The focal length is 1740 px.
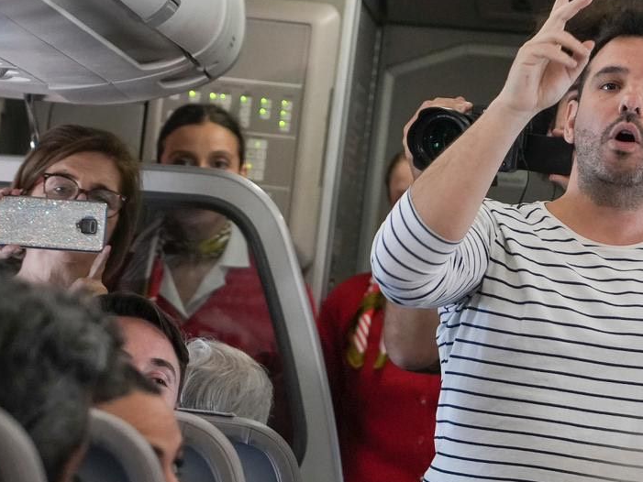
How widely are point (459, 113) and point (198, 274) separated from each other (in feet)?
5.65

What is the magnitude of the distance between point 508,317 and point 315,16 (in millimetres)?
4161

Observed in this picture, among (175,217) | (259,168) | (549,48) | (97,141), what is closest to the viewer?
(549,48)

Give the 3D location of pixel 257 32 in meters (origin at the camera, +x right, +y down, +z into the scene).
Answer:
(-0.25, -0.83, 6.99)

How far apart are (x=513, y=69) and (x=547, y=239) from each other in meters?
0.34

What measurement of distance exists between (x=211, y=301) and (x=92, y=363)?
2.96 m

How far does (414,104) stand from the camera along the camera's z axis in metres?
8.11

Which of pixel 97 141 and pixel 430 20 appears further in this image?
pixel 430 20

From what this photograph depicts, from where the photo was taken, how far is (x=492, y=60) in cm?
816

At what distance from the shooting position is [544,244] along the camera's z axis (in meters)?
3.06

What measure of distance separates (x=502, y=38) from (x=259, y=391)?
14.5 feet

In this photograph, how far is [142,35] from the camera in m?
4.56

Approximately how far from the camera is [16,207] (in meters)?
3.08

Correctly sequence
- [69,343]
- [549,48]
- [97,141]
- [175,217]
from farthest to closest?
[175,217], [97,141], [549,48], [69,343]

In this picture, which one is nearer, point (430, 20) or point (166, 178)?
point (166, 178)

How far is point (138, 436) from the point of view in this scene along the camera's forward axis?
7.32ft

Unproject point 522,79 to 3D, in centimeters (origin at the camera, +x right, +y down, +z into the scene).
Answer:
(33, -27, 288)

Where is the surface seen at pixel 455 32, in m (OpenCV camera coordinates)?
(0.62, -0.97, 8.14)

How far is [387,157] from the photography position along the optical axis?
7994 mm

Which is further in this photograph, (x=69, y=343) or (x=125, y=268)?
(x=125, y=268)

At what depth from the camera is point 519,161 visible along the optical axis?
11.0ft

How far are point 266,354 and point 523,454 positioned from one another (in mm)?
1701

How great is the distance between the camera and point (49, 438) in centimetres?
182
